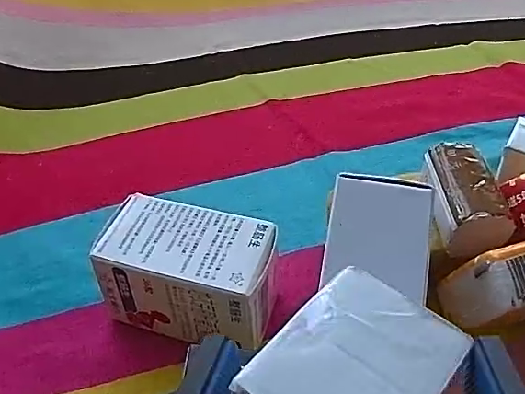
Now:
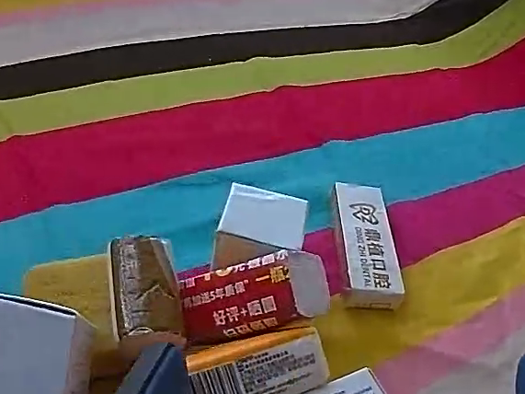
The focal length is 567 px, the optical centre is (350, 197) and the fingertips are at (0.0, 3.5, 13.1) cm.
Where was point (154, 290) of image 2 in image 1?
[479, 185]
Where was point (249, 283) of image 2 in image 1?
out of view
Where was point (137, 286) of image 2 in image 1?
[462, 183]
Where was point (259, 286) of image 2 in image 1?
out of view
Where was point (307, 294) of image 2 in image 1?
out of view
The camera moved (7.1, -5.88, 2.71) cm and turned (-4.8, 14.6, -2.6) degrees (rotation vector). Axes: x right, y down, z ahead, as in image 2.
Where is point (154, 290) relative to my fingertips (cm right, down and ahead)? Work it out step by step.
Match in image 1: (479, 185)
Lens distortion: too large to triangulate
Depth ≈ 20.7 cm
Right of the camera ≈ -7.5 cm
Down from the camera ≈ 3.6 cm
Offset = (right, down, depth) - fingertips = (-7.5, 3.6, 20.7) - (0.0, 3.5, 13.1) = (-7.5, 0.1, 7.6) cm
Between the fingers? no
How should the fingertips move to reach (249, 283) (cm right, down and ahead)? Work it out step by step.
Match in image 1: out of view, so can't triangulate
Depth ≈ 22.0 cm
Right of the camera = (x - centre x) * depth / focal length = (249 - 350) * 22.0 / 567 = -3.9 cm
Down from the camera = (y - centre y) * depth / focal length = (283 - 197) * 22.0 / 567 = 3.3 cm
Offset = (right, down, depth) - fingertips = (-3.9, 3.3, 22.0) - (0.0, 3.5, 13.1) = (-3.9, -0.2, 8.9) cm
Between the fingers? no
